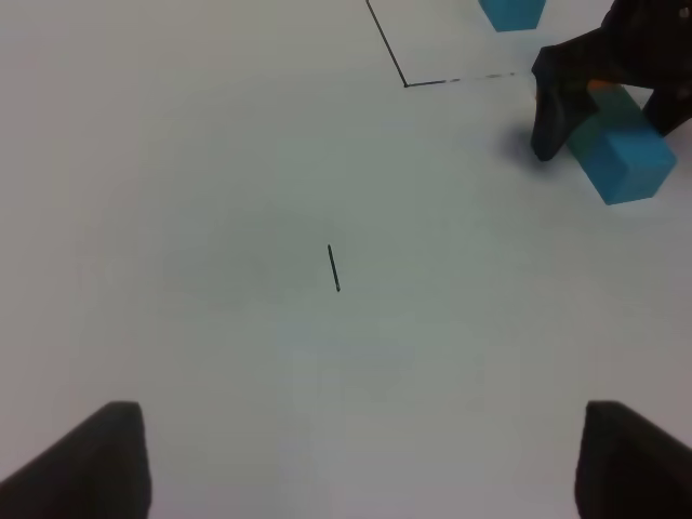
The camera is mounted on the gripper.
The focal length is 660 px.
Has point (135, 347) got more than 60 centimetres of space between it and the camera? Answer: No
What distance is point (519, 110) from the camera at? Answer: 53.4 centimetres
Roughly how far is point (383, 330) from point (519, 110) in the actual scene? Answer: 23.7 centimetres
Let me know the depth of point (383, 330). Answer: 41.0 centimetres
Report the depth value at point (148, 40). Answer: 55.7 centimetres
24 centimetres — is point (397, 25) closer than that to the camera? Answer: No
